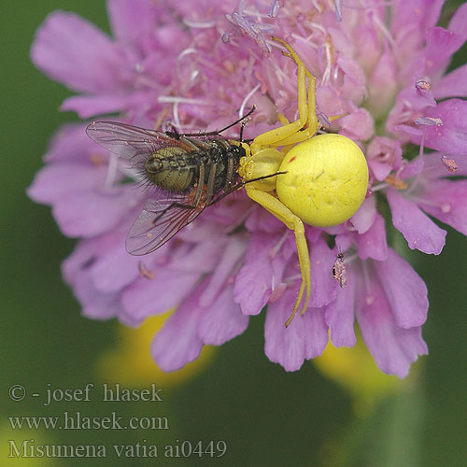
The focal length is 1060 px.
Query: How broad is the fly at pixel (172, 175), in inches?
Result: 0.3 inches.
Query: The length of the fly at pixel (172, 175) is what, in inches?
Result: 0.5 inches.
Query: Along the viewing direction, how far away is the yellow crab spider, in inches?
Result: 2.9 inches.
